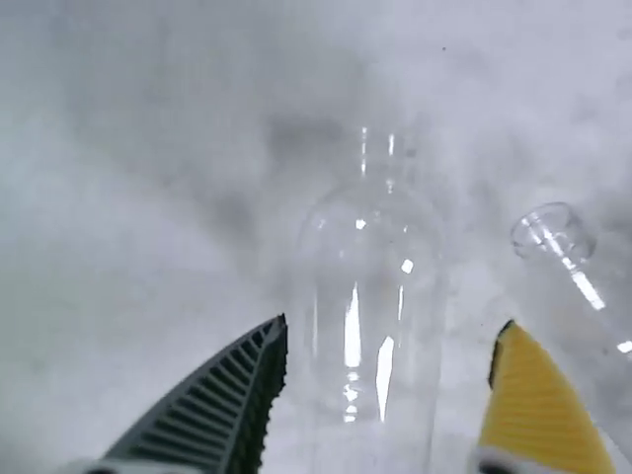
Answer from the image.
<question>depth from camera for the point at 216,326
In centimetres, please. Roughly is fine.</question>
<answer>Approx. 15 cm.</answer>
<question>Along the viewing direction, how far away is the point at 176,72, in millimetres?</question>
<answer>Approx. 126 mm.</answer>
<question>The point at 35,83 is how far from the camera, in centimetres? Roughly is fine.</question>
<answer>Approx. 13 cm.</answer>
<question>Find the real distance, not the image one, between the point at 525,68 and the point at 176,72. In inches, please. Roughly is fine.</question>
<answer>Approx. 4 in.</answer>
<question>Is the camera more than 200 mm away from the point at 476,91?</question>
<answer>No.</answer>
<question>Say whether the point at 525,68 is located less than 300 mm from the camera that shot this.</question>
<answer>Yes.</answer>
